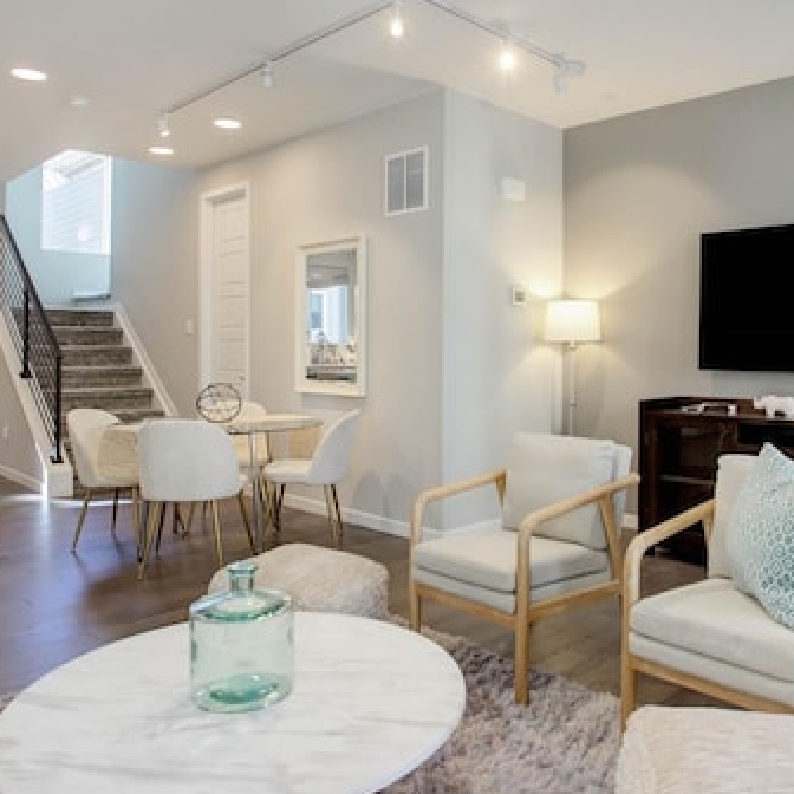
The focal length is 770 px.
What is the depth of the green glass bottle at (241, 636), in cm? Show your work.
Edges: (241, 561), (241, 712)
Actual size ≈ 33.2 cm
Size in pixels = 712 - 561 = 151 px
Distance = focal length × actual size / size in pixels = 770 × 33.2 / 151 = 169.3 cm
